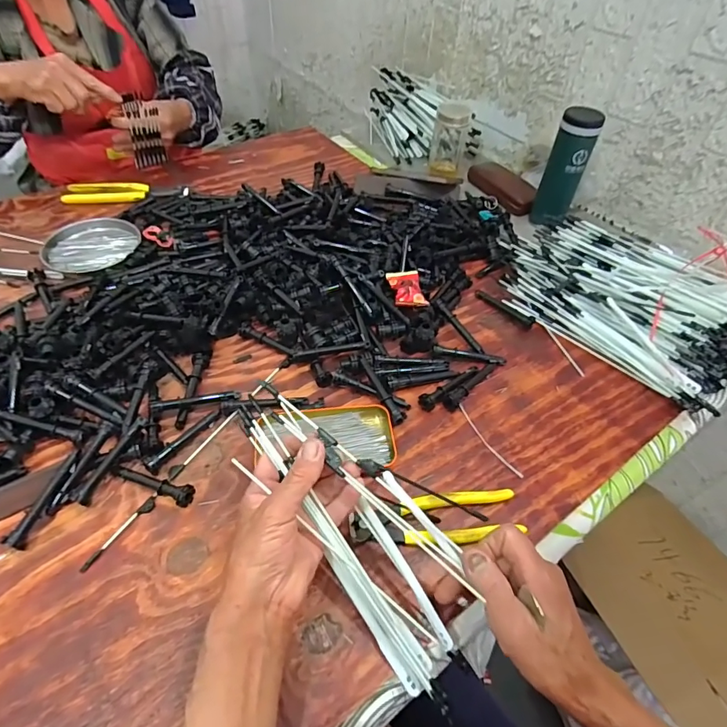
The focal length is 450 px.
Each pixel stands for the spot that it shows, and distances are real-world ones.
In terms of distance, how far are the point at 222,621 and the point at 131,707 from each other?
13.6 cm

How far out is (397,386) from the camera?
1.771 ft

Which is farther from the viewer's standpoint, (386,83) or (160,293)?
(386,83)

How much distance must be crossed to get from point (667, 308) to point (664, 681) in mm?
579

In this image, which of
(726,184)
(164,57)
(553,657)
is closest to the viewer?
(553,657)

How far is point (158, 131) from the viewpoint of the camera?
848 mm

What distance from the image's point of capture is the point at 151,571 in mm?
401

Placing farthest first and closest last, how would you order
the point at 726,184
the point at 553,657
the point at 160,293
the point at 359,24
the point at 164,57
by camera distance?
the point at 359,24, the point at 164,57, the point at 726,184, the point at 160,293, the point at 553,657

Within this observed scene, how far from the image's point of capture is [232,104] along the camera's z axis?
5.975ft

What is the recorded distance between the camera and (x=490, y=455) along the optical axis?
19.48 inches

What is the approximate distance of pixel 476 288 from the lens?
0.681 metres

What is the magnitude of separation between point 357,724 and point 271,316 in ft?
1.458

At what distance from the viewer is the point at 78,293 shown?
0.628 metres

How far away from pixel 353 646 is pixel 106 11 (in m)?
1.260

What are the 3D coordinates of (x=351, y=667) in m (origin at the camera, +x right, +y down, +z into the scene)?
(-0.010, 0.246, 0.363)

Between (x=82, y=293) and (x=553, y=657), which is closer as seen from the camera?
(x=553, y=657)

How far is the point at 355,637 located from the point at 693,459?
2.962ft

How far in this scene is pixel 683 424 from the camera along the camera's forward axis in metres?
0.567

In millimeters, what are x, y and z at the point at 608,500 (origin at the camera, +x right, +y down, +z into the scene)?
(268, 149, 491)

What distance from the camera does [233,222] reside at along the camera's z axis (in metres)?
0.707

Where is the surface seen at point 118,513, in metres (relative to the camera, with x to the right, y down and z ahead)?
(-0.236, 0.145, 0.433)

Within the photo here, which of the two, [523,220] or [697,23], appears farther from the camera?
[523,220]

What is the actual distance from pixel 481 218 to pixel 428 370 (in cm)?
39.2
